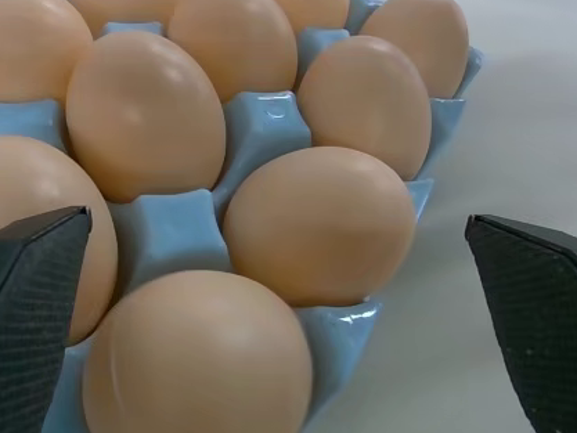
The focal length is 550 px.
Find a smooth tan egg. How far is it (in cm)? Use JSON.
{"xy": [195, 392], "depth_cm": 8.7}
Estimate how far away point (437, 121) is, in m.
0.189
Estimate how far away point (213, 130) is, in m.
0.138
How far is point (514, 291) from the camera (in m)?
0.087
